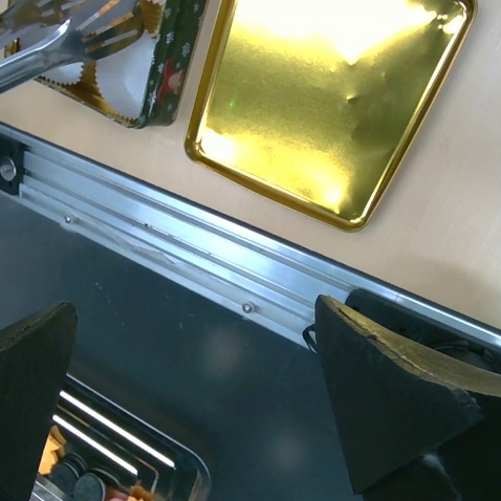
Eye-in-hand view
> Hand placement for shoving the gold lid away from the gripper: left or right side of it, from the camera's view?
left
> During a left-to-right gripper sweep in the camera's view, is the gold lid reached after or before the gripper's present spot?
after
